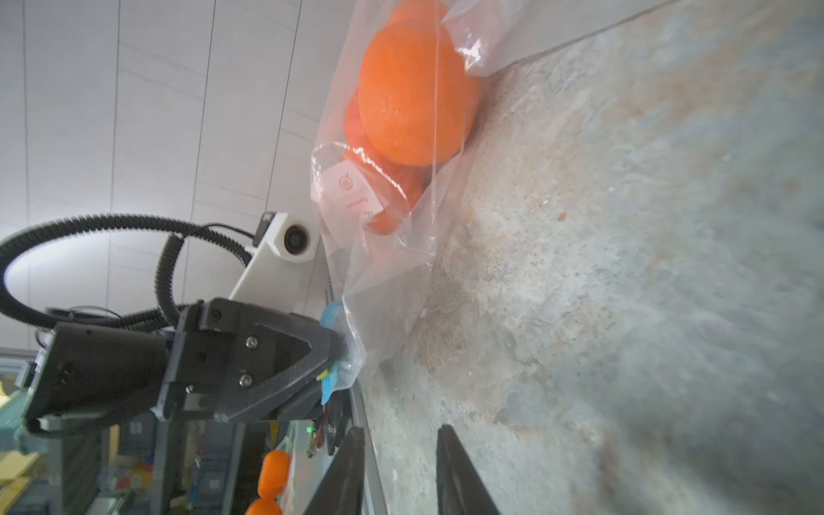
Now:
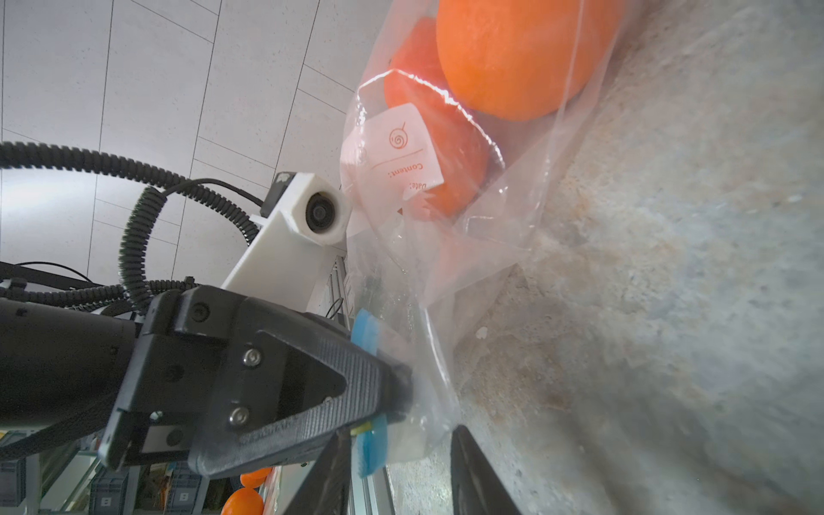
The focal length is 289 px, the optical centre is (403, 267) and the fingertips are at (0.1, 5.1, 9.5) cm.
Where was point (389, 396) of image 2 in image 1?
[335, 350]
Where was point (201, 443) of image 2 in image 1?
[221, 402]
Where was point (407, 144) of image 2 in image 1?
[352, 186]
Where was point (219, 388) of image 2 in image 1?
[232, 364]
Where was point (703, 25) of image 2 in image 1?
[517, 94]
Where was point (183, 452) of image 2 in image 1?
[210, 411]
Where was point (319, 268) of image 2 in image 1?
[299, 280]
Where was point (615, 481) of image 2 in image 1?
[483, 387]
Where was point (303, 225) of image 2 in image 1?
[283, 250]
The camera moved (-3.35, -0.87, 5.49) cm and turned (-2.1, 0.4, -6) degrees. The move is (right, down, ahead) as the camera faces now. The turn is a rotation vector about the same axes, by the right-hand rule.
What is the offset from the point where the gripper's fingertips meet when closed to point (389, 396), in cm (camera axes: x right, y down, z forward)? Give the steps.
In image 1: (335, 350)
Lens distortion: small
With the camera's turn undone = (335, 350) rotated by (2.1, -0.4, 6) degrees = (326, 331)
Disparity in y = 331 - 396 = -65 px
Pixels from centre = 331 - 267 = 64 px
Depth = (focal length · move down - pixels from centre · move ahead) / disparity = (289 · (-0.87) - 64 · 5.49) / (-65) = (-251.43 - 351.36) / (-65) = -602.79 / (-65) = 9.3 cm
Right of the camera ≈ -0.4 cm
Down from the camera ≈ 3.8 cm
From the fingertips = (right, down, depth) - fingertips = (-0.4, 3.8, 9.3) - (0.1, 5.1, 9.5) = (-0.5, -1.3, -0.2) cm
Between the fingers? maybe
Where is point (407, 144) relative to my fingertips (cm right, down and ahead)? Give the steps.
In image 1: (352, 186)
Lens distortion: small
With the camera's turn undone = (352, 186) rotated by (2.1, -0.4, 6) degrees = (359, 169)
Disparity in x = 359 - 407 = -48 px
Pixels from centre = 359 - 403 = -44 px
Depth = (focal length · move right - pixels from centre · move ahead) / disparity = (289 · (-3.35) - (-44) · 5.49) / (-48) = (-968.15 - (-241.56)) / (-48) = -726.59 / (-48) = 15.1 cm
Right of the camera ≈ 0.2 cm
Down from the camera ≈ -6.0 cm
From the fingertips = (right, down, depth) - fingertips = (0.2, -6.0, 15.1) - (0.1, 5.1, 9.5) = (0.1, -11.1, 5.6) cm
Between the fingers? no
